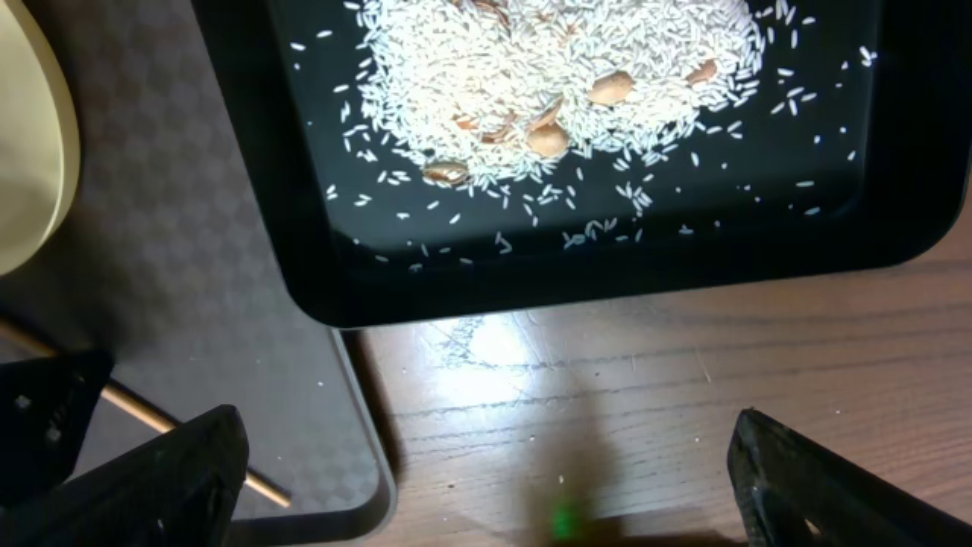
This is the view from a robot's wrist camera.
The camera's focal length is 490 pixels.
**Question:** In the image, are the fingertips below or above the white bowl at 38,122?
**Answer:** below

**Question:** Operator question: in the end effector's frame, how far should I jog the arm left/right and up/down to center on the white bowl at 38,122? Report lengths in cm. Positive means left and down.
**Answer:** [21.4, -3.9]

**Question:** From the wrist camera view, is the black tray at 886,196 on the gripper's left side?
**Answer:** nope

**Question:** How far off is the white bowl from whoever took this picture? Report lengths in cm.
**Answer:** 23.5

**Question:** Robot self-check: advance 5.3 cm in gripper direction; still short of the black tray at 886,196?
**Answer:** yep

